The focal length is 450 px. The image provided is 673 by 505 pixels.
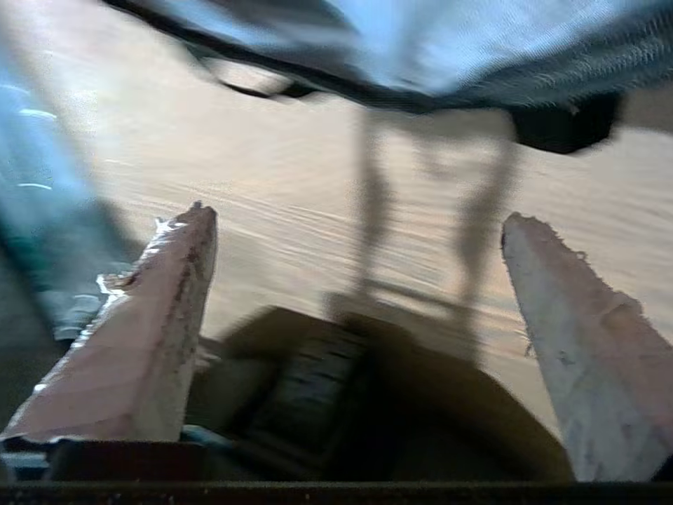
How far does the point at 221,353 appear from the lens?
23.77 inches

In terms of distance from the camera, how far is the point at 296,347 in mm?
508

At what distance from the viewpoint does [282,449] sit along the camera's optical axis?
393mm

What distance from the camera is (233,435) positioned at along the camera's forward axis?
414 millimetres

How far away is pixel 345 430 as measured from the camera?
0.42 meters

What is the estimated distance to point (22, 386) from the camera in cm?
65.4

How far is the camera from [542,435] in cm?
39.9

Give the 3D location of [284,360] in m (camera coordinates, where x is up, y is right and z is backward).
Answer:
(-0.125, -0.060, -0.521)

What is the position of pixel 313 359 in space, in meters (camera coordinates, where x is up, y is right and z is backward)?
(-0.109, -0.024, -0.459)

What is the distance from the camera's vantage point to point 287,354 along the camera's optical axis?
0.53 metres

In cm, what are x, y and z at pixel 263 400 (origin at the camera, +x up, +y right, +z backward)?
(-14.8, -7.3, -44.6)

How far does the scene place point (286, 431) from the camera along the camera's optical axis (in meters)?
0.40
